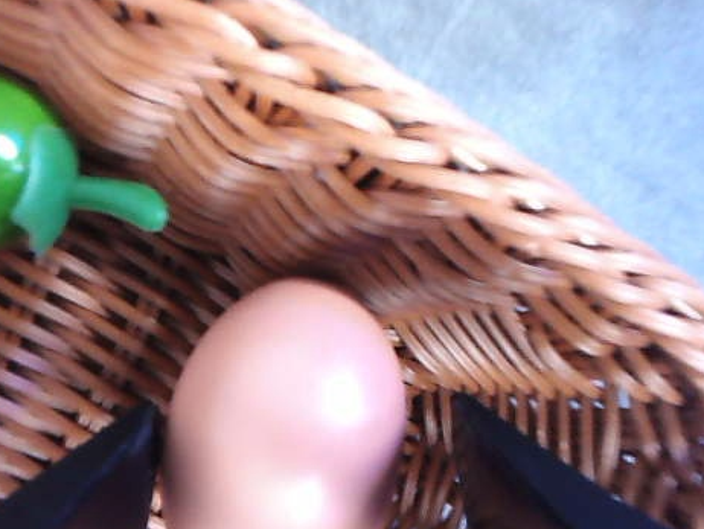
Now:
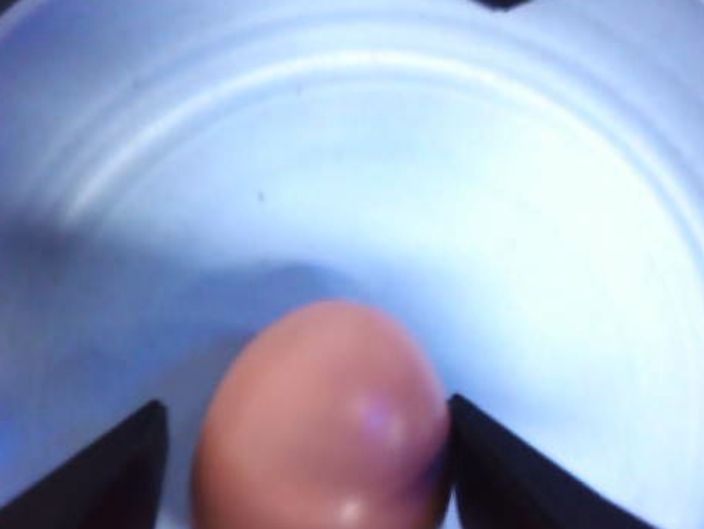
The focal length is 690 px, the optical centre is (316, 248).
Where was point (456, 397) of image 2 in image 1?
on the gripper
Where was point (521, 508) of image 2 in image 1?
on the gripper
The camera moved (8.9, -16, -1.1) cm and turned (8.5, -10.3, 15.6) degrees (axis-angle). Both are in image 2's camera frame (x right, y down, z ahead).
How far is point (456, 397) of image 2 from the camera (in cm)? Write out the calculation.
Match in image 1: it moves with the camera, so can't triangulate
Estimated depth ≈ 12.6 cm
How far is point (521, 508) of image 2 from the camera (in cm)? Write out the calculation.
Match in image 1: it moves with the camera, so can't triangulate
Estimated depth ≈ 9.0 cm
